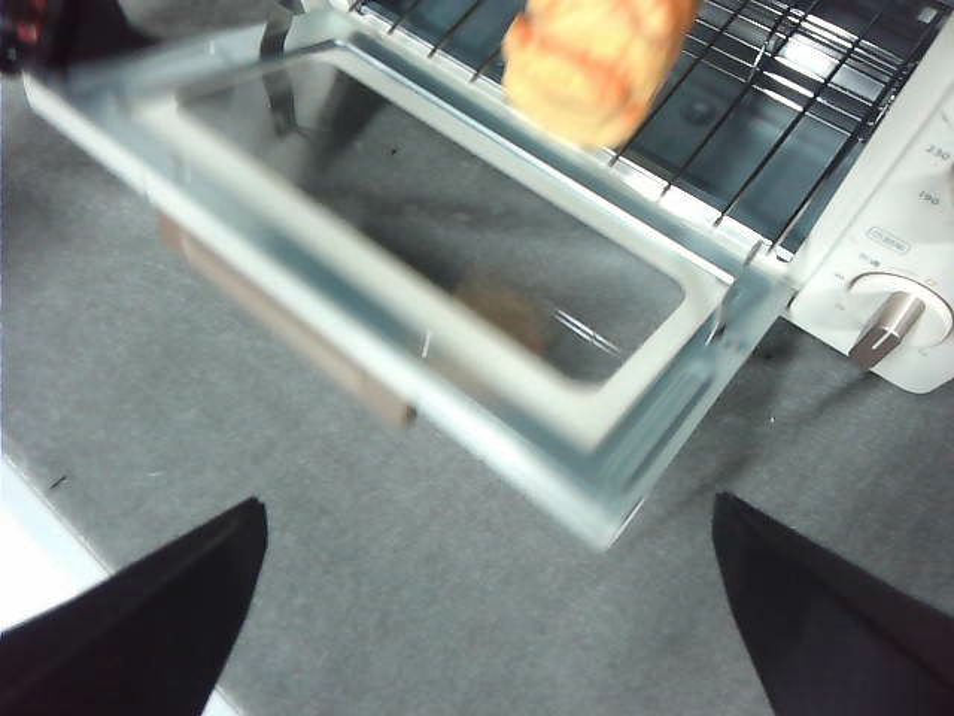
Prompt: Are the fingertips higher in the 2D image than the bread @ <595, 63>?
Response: no

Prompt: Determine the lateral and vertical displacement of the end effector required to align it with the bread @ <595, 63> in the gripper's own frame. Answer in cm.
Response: right: 3.8 and up: 8.3

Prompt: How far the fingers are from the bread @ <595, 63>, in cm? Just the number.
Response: 18.6

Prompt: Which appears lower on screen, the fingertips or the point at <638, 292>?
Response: the fingertips

